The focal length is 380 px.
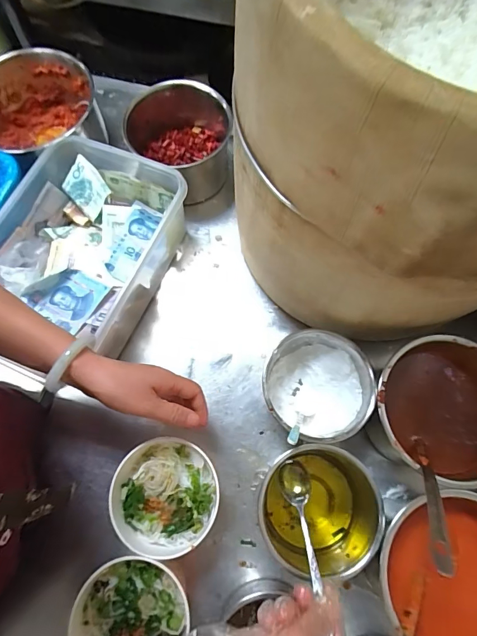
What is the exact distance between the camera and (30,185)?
0.56 m

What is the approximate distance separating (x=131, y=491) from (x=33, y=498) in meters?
0.17

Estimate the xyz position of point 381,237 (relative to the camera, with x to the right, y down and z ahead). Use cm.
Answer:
(10.3, -5.8, 27.8)

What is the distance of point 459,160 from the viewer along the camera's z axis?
0.678 feet

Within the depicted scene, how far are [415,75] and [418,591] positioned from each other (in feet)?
1.50

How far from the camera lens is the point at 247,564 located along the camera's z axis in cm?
47.1

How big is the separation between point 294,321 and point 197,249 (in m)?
0.19

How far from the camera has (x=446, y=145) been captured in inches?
7.99

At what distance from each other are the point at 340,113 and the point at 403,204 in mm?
68

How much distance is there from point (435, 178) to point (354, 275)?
0.493 feet

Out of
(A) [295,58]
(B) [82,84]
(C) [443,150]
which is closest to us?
(C) [443,150]

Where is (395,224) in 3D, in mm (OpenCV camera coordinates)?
(106, -63, 260)

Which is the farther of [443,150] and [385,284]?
[385,284]

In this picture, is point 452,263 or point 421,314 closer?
point 452,263

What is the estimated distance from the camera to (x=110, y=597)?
0.40m

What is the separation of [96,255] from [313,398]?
0.36 m

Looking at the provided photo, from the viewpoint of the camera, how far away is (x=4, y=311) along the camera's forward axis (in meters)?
0.36

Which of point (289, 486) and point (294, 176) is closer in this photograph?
point (294, 176)

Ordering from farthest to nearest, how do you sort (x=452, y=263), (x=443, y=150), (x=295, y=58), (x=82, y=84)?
(x=82, y=84)
(x=452, y=263)
(x=295, y=58)
(x=443, y=150)

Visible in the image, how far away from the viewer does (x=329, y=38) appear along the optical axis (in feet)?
0.68

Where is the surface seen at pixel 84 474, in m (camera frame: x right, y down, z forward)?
(-0.200, 0.203, 0.498)

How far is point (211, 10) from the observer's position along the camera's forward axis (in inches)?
44.70

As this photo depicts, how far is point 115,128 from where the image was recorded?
69.3cm
